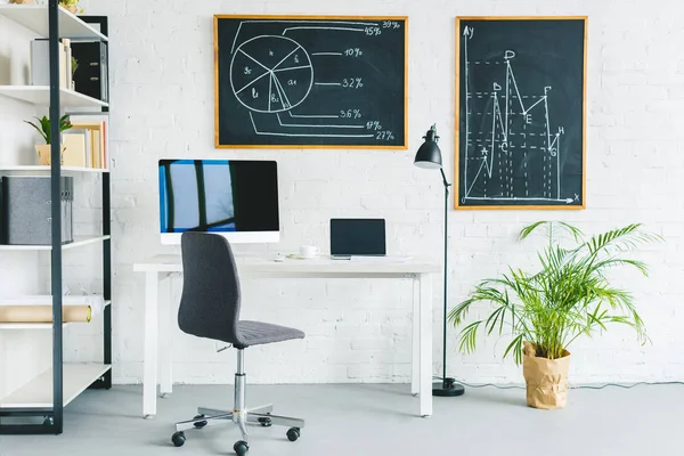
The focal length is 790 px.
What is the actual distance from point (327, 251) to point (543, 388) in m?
1.30

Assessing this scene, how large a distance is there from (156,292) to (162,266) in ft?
0.43

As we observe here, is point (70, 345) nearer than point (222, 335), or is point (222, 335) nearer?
point (222, 335)

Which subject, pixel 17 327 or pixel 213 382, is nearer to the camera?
pixel 17 327

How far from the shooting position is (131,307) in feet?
13.9

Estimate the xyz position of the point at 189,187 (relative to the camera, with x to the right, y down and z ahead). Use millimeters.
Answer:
(-732, -195, 3785)

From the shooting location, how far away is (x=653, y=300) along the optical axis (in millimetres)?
4258

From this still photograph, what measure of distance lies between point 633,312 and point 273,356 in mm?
1865

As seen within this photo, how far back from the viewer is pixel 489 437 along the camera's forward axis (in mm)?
3309

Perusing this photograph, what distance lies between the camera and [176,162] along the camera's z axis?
148 inches

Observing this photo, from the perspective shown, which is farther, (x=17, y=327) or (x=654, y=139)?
(x=654, y=139)

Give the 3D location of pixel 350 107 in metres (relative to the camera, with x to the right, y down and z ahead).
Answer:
(0.05, -0.64, 4.17)

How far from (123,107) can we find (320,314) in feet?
4.96

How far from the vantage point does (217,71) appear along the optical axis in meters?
4.13

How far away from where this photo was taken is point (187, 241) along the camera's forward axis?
10.5ft

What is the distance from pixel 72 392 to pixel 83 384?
0.54ft

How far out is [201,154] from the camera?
4.18 meters

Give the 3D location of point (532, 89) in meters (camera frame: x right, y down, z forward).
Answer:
(1.02, -0.74, 4.19)

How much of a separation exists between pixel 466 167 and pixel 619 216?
868 millimetres

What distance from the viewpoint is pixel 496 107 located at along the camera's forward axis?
13.8 ft

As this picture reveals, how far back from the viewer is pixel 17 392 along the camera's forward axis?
3572mm
